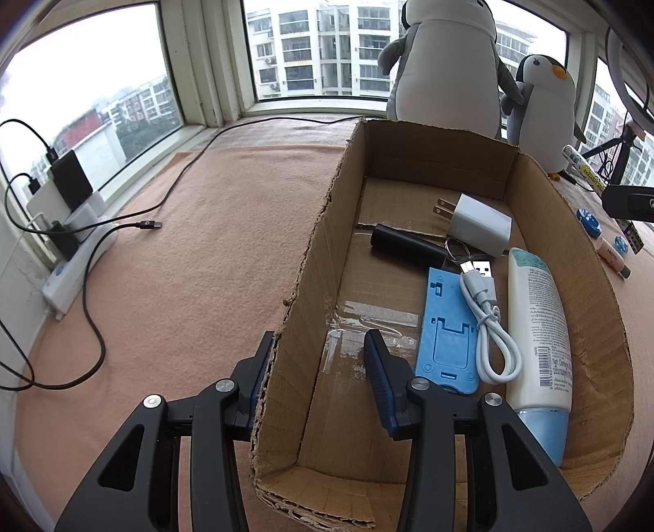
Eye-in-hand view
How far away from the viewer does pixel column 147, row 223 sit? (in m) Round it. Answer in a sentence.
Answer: The depth is 0.21 m.
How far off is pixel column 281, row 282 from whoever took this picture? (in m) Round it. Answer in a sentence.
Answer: The camera is 0.17 m from pixel column 281, row 282.
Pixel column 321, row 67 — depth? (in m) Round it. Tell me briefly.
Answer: Around 0.38 m.
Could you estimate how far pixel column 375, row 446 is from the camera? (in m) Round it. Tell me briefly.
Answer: Around 0.10 m.
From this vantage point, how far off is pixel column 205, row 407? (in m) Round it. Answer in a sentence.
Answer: The depth is 0.06 m.
